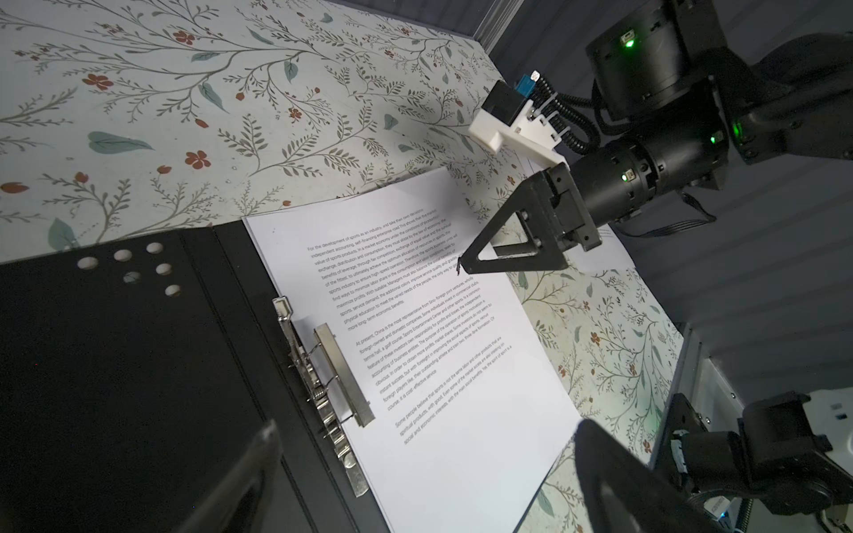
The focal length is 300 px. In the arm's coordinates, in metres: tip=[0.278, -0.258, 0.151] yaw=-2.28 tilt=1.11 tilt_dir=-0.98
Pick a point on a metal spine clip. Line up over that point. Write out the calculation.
Metal spine clip: pixel (327, 348)
Going straight down, the gripper lands at: (324, 458)
Gap right in the image ~ -0.014 m
Gap up in the image ~ 0.058 m
Image right, in the arm's axes = (cos(yaw), sin(yaw)) = (cos(-2.28), sin(-2.28)) = (-0.651, -0.759)
Image up, in the arm's axes = (-sin(yaw), cos(yaw)) = (0.759, -0.651)
Move = gap right * image right + gap up * image up = -0.014 * (-0.651, -0.759) + 0.058 * (0.759, -0.651) = (0.053, -0.027) m
Goal = tip + move = (0.278, -0.258) + (0.053, -0.027) = (0.331, -0.285) m
Length of the move = sqrt(0.053**2 + (-0.027)**2) = 0.059 m
Lined up already (within 0.02 m)? 0.059 >= 0.02, so no
